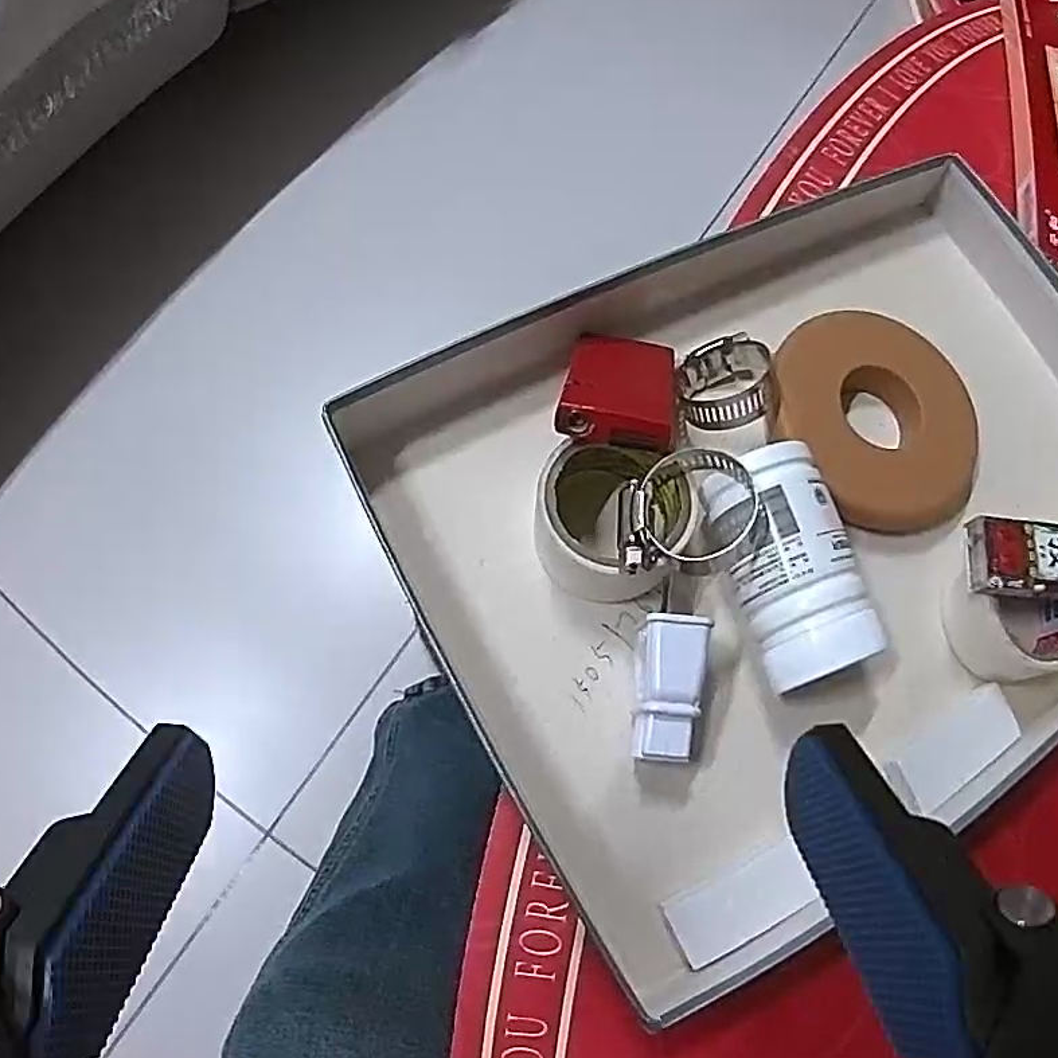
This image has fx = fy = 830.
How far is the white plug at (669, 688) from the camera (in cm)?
23.2
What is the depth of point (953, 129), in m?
0.35
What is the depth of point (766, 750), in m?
0.24
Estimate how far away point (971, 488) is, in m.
0.27
